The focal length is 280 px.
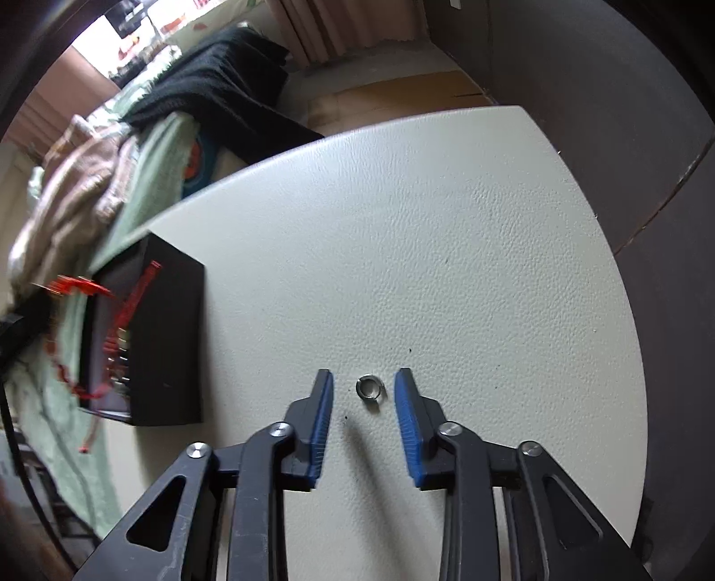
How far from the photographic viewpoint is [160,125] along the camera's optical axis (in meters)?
0.345

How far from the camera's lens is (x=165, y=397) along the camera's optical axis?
12.2cm

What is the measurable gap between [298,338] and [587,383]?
0.155 meters

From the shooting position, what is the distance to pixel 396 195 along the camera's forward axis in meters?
0.153

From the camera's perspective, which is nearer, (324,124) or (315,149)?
(315,149)

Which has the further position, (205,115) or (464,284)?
(205,115)

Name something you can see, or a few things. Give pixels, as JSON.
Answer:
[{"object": "small silver ring", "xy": [368, 385]}]

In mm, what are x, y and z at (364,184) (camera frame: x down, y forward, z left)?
(-77, 161, -2)

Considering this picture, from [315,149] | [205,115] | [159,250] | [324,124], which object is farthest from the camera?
[324,124]

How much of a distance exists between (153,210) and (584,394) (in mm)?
502

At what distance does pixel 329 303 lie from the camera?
146 millimetres

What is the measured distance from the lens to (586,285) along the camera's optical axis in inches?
4.30

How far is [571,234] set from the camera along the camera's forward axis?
0.118 metres

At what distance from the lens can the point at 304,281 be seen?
0.154m

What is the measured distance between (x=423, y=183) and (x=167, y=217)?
0.240 metres

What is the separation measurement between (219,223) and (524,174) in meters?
0.220

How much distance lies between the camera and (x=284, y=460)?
68 millimetres

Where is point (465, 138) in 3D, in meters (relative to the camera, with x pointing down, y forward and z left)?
(-0.115, 0.152, -0.071)
